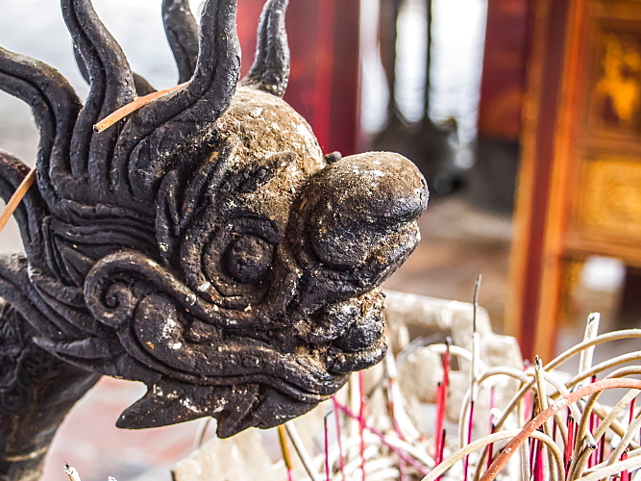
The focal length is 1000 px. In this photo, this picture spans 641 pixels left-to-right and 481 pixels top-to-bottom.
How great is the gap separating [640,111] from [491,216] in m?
1.78

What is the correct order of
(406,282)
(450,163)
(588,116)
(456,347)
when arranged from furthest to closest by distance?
(450,163), (406,282), (588,116), (456,347)

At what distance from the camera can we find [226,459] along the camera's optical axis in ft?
3.56

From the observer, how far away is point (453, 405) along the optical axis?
51.7 inches

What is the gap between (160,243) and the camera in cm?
76

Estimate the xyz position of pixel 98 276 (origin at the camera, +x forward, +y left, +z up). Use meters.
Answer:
(0.76, 0.17, -0.03)

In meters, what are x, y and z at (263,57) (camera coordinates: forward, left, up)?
(0.90, 0.05, 0.16)

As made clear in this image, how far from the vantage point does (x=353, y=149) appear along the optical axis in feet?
10.4

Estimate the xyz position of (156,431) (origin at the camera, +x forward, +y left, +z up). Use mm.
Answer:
(2321, 381, -442)

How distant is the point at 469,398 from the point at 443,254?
2561 millimetres

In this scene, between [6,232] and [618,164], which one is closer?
[618,164]

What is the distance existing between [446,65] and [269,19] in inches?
254

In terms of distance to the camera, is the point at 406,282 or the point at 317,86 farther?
the point at 406,282

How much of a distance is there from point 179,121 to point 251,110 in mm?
76

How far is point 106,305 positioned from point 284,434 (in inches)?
12.6

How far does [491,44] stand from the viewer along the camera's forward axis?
3879 mm

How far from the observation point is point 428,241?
3658mm

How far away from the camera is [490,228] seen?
3.84m

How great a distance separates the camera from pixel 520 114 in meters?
3.90

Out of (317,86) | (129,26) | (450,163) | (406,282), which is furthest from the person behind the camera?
(129,26)

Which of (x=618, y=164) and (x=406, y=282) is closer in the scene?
(x=618, y=164)

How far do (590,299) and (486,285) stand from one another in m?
0.34

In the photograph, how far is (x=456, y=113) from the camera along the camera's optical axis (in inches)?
220
